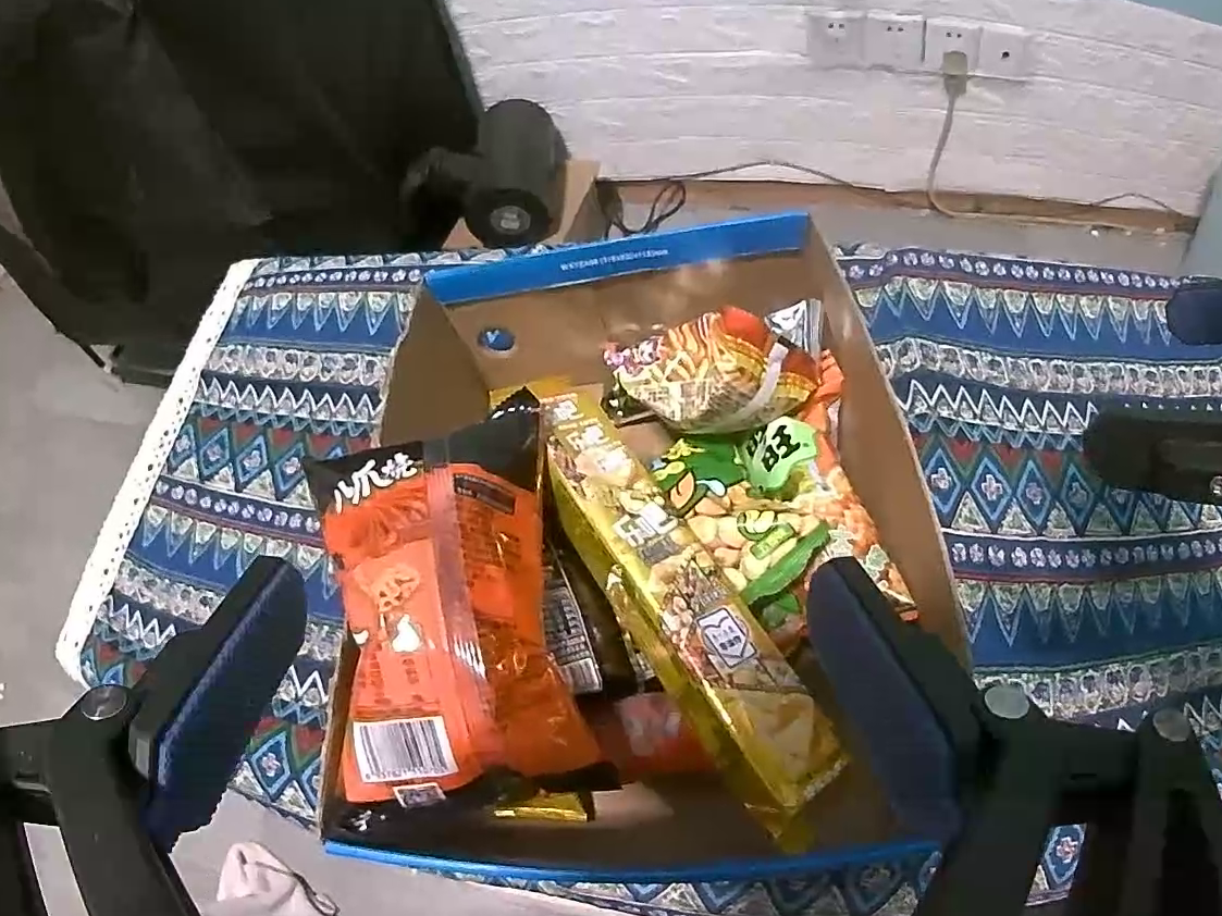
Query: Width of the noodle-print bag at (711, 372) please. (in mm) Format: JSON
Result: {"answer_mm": 82}
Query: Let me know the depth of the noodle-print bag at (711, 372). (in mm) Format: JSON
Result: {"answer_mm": 285}
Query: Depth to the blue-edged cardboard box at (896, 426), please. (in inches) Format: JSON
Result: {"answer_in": 9.6}
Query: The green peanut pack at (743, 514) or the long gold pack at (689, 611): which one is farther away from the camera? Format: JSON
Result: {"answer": "green peanut pack"}
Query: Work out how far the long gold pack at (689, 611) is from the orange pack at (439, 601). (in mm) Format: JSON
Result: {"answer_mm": 90}
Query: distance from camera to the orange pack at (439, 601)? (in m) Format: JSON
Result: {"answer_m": 0.201}
